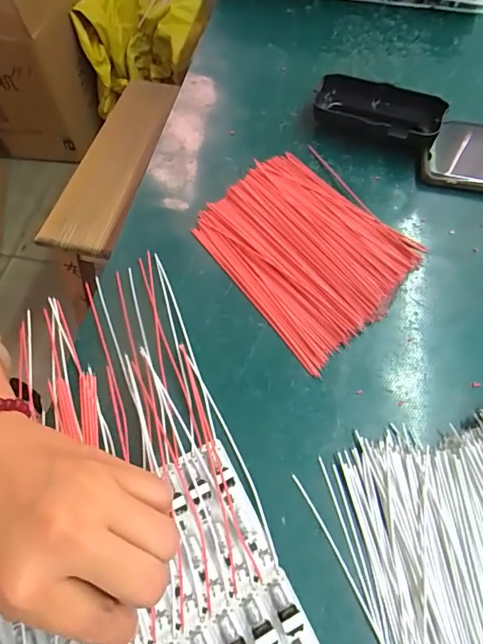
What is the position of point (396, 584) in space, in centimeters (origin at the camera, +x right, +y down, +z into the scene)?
(8.1, 13.8, 23.2)

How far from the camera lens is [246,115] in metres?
0.398

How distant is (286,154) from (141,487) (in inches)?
11.41

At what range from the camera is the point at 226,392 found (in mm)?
280

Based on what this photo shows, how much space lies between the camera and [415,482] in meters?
0.248

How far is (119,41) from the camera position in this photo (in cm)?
119.6

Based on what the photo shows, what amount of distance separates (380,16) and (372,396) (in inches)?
16.53

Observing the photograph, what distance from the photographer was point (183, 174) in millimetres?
360

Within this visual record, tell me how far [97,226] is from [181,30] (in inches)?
29.79

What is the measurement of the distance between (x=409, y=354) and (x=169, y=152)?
0.251m

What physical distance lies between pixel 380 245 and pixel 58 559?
269mm

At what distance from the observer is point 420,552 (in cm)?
23.2

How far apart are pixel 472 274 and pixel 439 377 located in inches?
3.58

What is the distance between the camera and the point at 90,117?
4.102ft

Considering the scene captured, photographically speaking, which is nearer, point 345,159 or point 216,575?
point 216,575

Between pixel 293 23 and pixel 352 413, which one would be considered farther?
pixel 293 23

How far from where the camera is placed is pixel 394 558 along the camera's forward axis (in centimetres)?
23.7

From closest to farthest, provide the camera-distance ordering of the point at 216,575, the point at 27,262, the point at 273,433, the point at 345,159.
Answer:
the point at 216,575
the point at 273,433
the point at 345,159
the point at 27,262

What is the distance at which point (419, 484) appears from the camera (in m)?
0.247

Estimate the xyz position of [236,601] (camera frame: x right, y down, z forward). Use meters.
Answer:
(-0.003, 0.145, 0.229)

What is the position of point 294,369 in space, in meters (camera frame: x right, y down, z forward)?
(0.035, 0.031, 0.288)

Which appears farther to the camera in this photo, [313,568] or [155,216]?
[155,216]

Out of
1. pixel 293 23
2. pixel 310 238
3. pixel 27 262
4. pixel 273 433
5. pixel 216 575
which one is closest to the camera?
pixel 216 575
